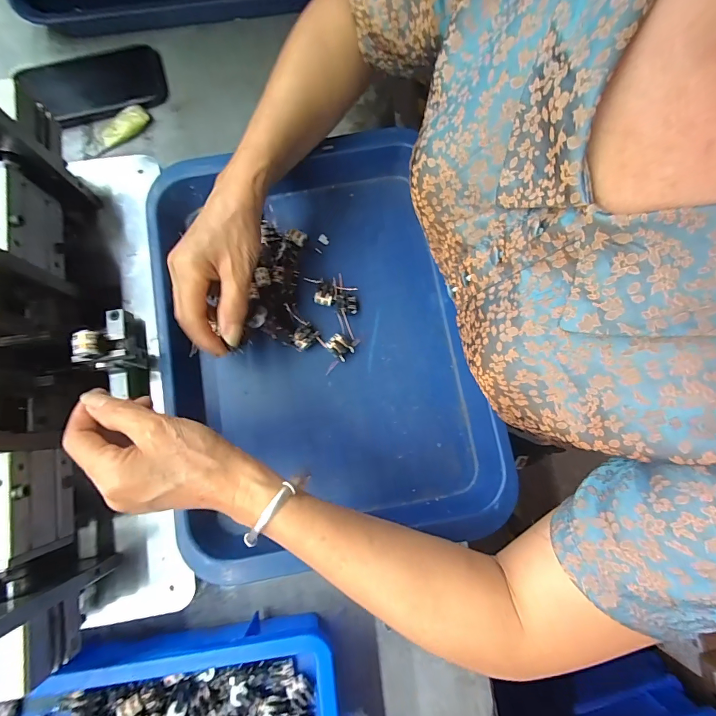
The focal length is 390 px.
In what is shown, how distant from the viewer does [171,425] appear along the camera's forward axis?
0.24 m

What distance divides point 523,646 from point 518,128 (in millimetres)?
286

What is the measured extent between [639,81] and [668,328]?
0.10 meters

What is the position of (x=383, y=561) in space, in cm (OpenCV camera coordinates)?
(1.5, 12.5, 23.7)

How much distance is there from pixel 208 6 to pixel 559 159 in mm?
513

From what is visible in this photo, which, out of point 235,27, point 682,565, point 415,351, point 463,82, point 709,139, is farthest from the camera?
point 235,27

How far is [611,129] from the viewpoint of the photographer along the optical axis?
0.17m

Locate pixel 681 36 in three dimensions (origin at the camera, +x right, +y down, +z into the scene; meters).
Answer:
(0.119, -0.118, 0.142)

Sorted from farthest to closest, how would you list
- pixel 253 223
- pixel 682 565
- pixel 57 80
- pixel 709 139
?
pixel 57 80 > pixel 253 223 > pixel 682 565 > pixel 709 139

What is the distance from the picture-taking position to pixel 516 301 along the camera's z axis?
0.22 metres

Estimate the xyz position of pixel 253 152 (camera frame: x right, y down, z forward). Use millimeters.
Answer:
(-81, -161, 302)

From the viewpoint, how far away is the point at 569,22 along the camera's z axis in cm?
16.7

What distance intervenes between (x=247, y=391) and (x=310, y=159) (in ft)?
0.78

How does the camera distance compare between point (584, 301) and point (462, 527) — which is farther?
point (462, 527)

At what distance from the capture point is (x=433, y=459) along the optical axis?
366 millimetres

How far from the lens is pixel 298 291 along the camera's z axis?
0.39m

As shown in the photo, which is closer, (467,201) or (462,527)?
(467,201)

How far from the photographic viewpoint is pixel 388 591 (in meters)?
0.23

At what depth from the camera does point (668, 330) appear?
0.16 meters

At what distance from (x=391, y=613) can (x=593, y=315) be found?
0.20 m

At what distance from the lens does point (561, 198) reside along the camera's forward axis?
7.27 inches

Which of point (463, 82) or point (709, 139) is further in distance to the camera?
point (463, 82)

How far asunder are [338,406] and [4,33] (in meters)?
0.61
